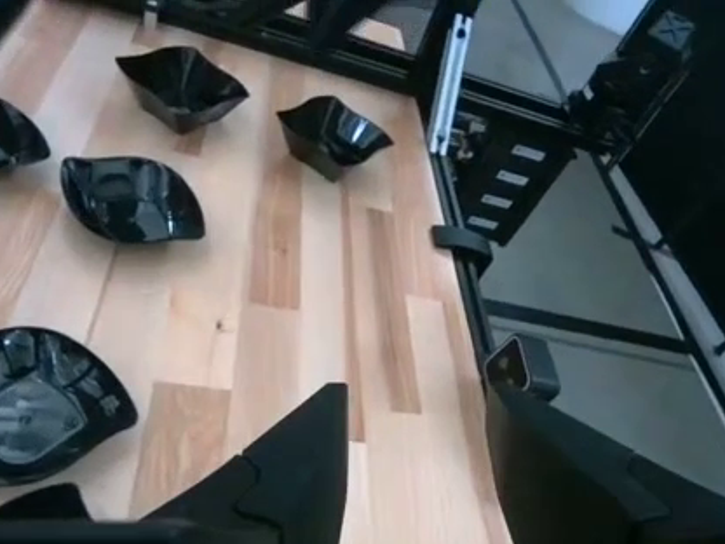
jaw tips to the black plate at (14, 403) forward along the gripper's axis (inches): 5.9
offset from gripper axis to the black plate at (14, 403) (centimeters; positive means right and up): [-18.8, -8.2]
